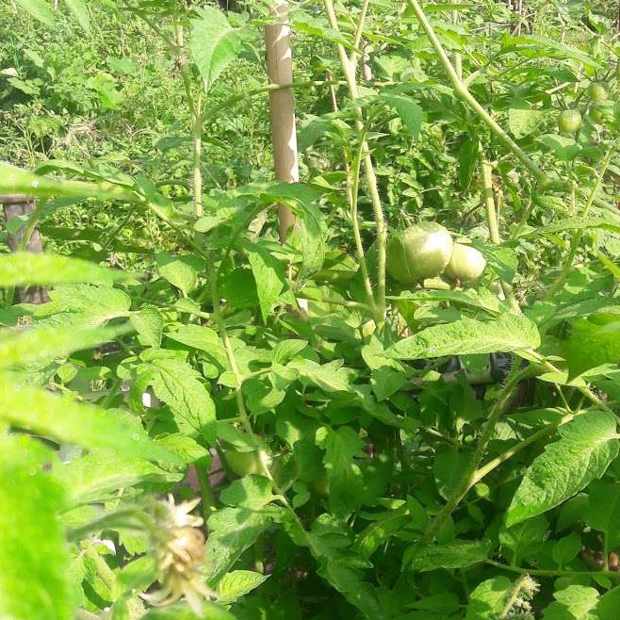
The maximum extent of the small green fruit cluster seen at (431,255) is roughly 0.09 meters.
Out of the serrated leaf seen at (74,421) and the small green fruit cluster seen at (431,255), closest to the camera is the serrated leaf.
